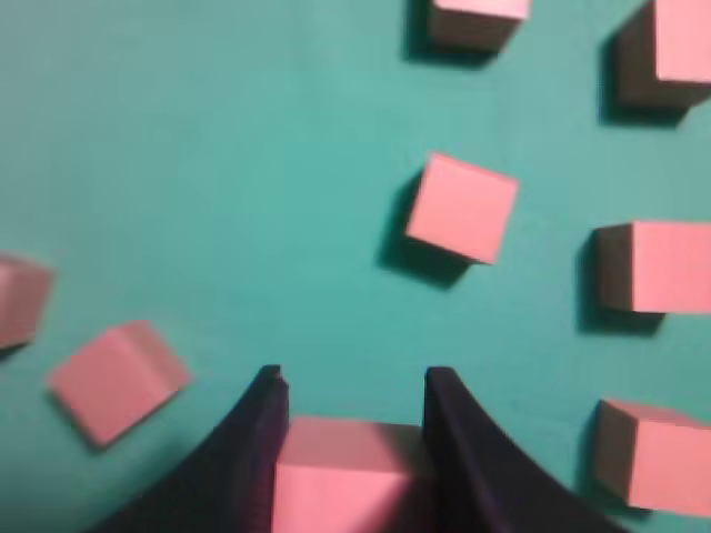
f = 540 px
Along the camera's viewing axis, the cube at pixel x=350, y=472 is 9.9 centimetres out.
The distance from the camera to the spot at x=571, y=264 is 21.8 centimetres.
The spot at x=438, y=33 lies at roughly 21.0 centimetres from the camera.
Of the spot at x=438, y=423 and the spot at x=340, y=338, the more distant from the viewpoint is the spot at x=340, y=338.
In this image, the depth of the spot at x=104, y=117 is roughly 21.4 centimetres.
